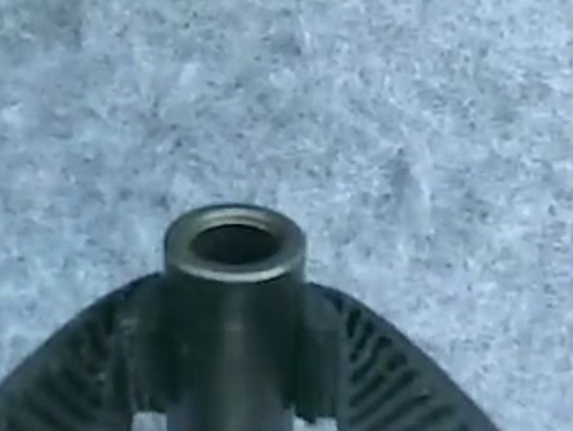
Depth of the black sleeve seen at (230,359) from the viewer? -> Around 0.113 m.
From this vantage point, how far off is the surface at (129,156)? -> Around 0.157 m.
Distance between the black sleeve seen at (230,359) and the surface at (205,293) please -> Around 0.010 m.
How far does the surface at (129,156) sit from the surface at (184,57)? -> Around 0.021 m.
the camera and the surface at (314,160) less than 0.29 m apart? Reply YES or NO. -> YES.
